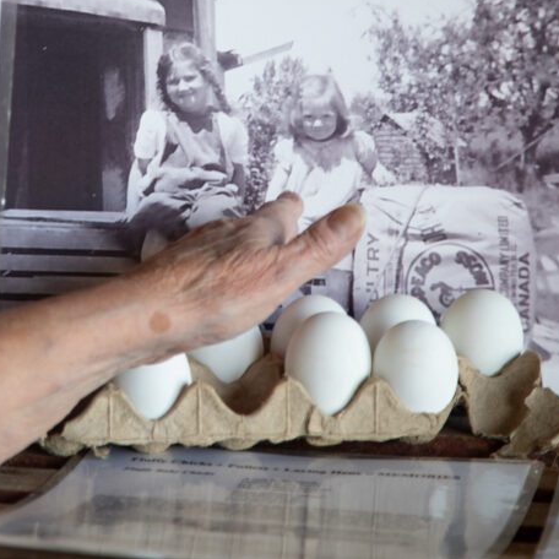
Q: Is the spot at (72, 152) nearer than 49 cm to the camera or not? True or false?
A: false
Q: what depth is the egg carton cup at pixel (299, 416) at
Report lengths in cm. Leave out the unit.
A: 97.7
Q: Work out how far the white egg at pixel (329, 359) is from the camera's viewpoint. Report lengths in cm. Leave out the unit.
A: 97.9
Q: how far away is the egg carton cup at pixel (299, 416) from the black and white photograph at pixel (302, 107)
Report lengths in cm. Leave out the unit.
A: 18.6
Q: I need to know: is the black and white photograph at pixel (302, 107) over 300 cm from the camera? True or false?
A: false
Q: How far off is the spot at (185, 210) from the white egg at pixel (329, 359)? Report lengths in cm. Leave out the unit.
A: 13.7
Q: Give the depth of the spot at (302, 92) relative to the camera. Report lengths in cm. Leave out the unit.
A: 107.4
Q: What's the camera's distance to the spot at (185, 210)? Report lengths in cm. Leave out the unit.
A: 107.4
